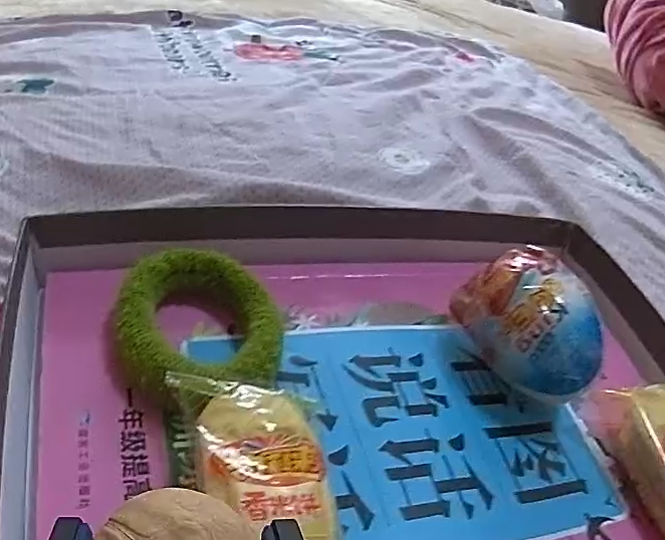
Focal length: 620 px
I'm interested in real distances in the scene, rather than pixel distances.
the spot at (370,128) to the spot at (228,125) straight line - 10.5 centimeters
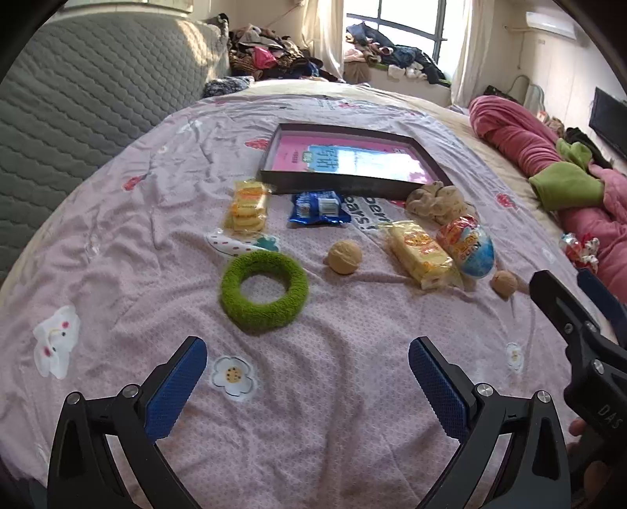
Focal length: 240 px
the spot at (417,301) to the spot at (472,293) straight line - 7.1 centimeters
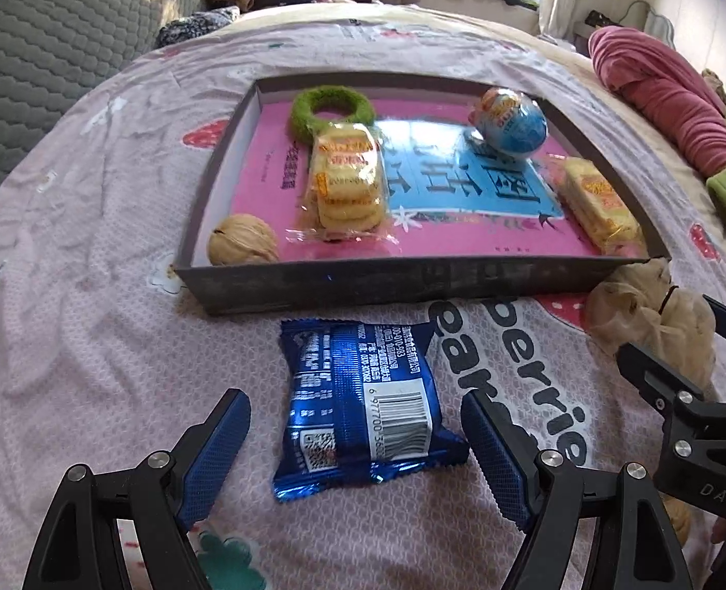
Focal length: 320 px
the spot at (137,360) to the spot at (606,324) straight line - 23.5 centimeters
